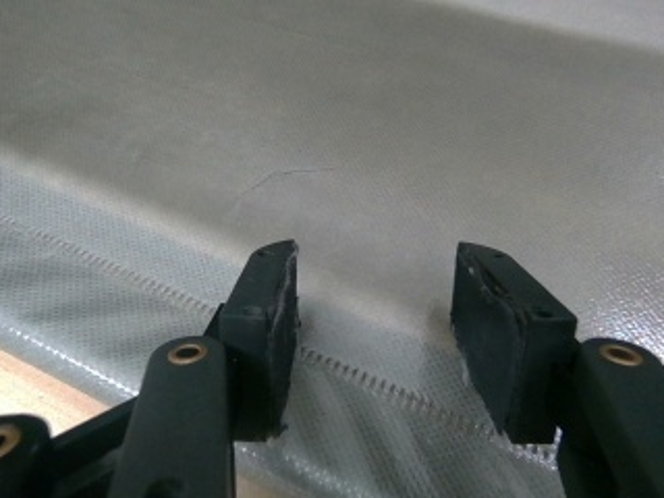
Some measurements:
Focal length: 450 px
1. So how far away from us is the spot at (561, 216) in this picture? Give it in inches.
5.8in
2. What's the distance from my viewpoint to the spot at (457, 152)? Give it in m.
0.165m
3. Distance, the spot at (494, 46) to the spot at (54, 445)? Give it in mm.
207mm
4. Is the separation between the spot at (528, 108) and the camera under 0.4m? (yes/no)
Yes
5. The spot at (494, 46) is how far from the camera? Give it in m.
0.194m
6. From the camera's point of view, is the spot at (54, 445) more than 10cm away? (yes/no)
No
